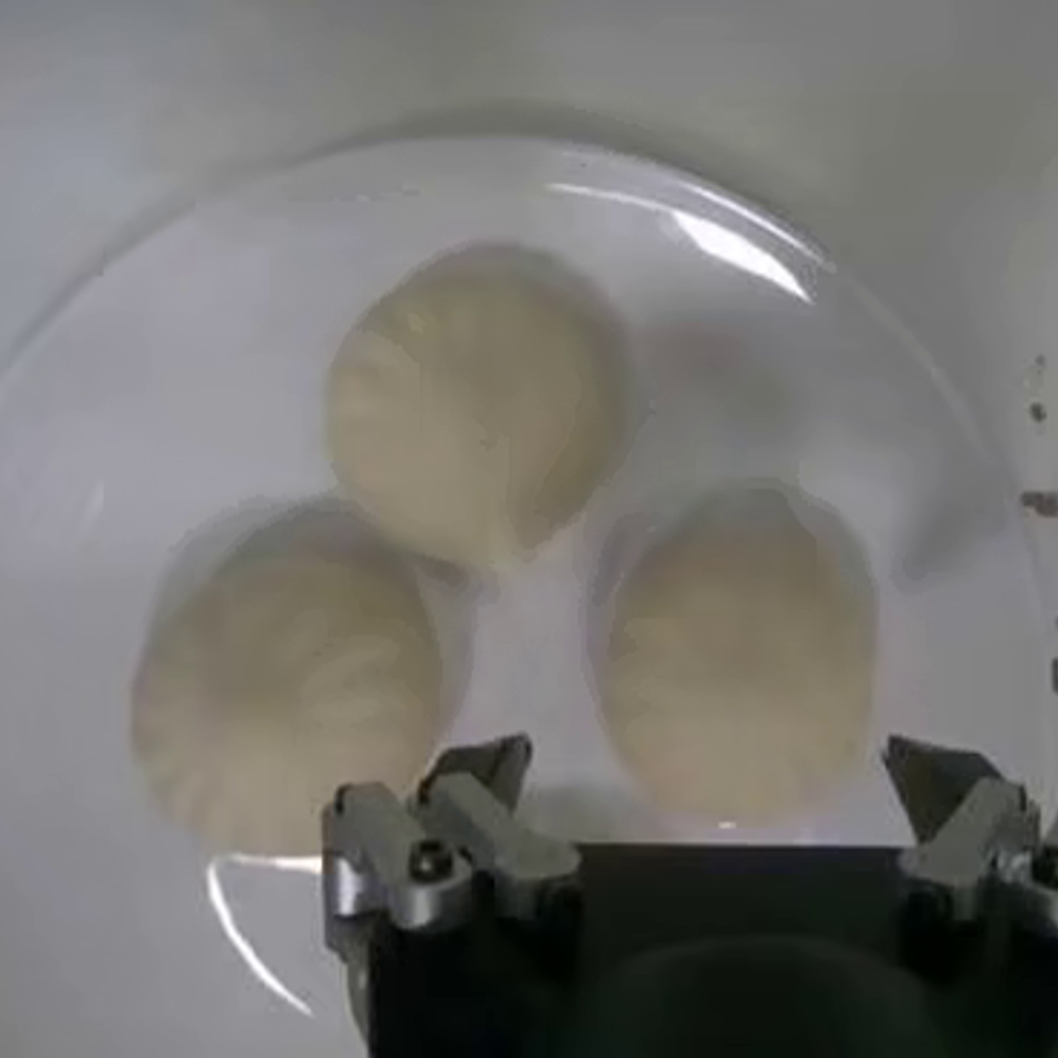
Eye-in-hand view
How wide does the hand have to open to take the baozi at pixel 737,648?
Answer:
Approx. 7.8 centimeters
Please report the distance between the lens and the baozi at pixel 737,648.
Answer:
Approx. 26.0 centimeters
